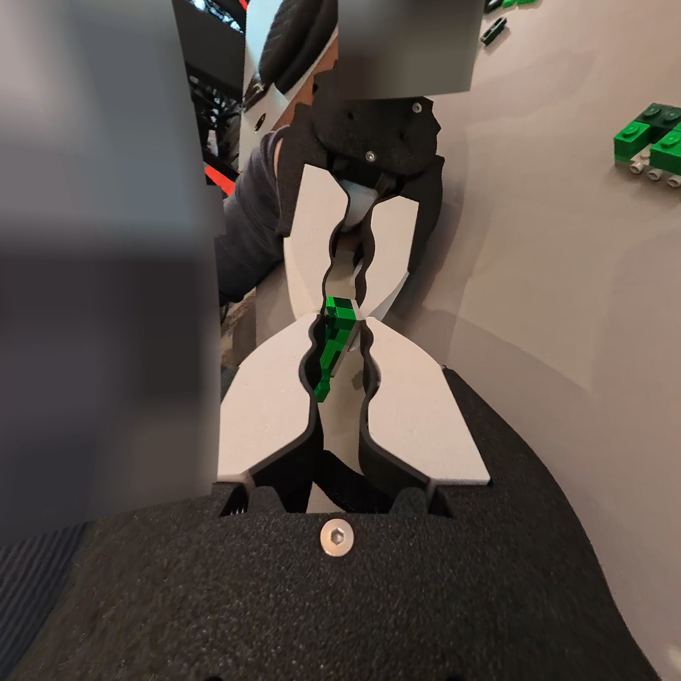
Of the spot at (649, 176) and the spot at (269, 225), which sits deeper in the scene?
The spot at (269, 225).
between the spot at (391, 378) and the spot at (257, 297) which is further from camera
The spot at (257, 297).
Please tell me the depth of the spot at (551, 450) as seen from the camera. A rough figure will do. Spell it out.
Twelve centimetres.
Depth reading at the spot at (601, 199)? A rough figure will do. Spell it out.
Thirteen centimetres.
Work out how far the spot at (366, 314) is from the camera's viewpoint. A rough figure will do. Spell it out.
Fifteen centimetres.
Q: distance between the spot at (551, 450) and the spot at (391, 378)? A rough figure will do. Spell it out.
Nine centimetres.
Measure the spot at (649, 176) to the spot at (257, 297), straight line. A rough figure will do. Spell it out.
Thirty-three centimetres.
